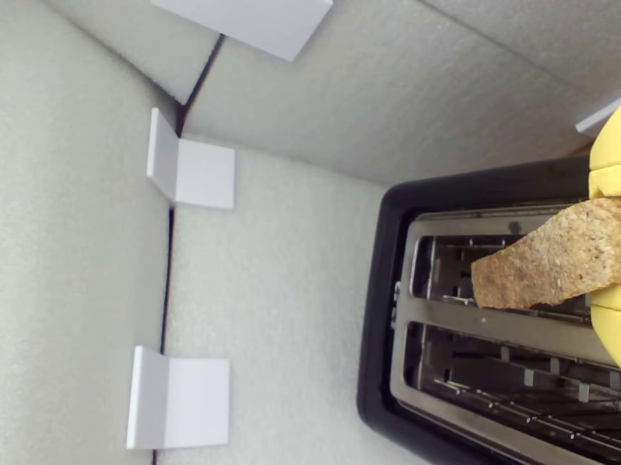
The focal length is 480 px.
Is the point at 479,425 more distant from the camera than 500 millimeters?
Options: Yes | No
No
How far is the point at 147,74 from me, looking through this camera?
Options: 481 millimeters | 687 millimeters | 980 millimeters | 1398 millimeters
481 millimeters
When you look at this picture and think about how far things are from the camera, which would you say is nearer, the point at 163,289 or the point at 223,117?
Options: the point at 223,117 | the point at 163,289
the point at 163,289
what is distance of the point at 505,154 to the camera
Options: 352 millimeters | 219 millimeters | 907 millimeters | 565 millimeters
565 millimeters
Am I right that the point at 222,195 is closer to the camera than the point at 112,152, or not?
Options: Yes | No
No
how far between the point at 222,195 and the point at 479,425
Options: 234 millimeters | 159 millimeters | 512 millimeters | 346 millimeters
346 millimeters
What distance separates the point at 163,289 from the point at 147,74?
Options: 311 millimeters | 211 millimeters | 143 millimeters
211 millimeters
